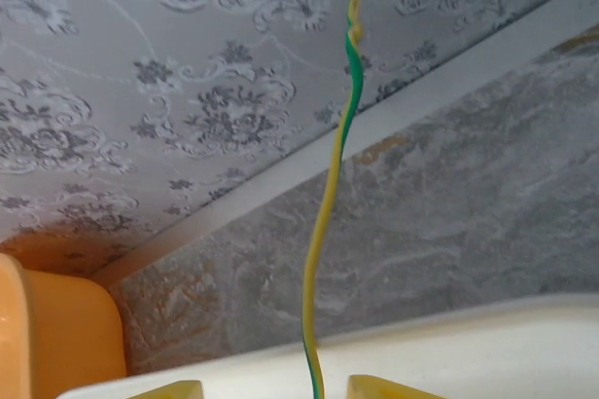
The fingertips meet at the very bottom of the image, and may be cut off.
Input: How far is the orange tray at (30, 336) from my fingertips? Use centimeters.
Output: 15.9 centimeters
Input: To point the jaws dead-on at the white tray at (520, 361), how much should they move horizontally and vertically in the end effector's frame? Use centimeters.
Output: right: 8.3 centimeters / down: 2.2 centimeters
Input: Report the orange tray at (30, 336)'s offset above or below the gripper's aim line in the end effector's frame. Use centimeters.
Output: down: 5.3 centimeters
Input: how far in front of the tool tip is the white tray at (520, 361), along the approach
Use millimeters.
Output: 35 millimeters
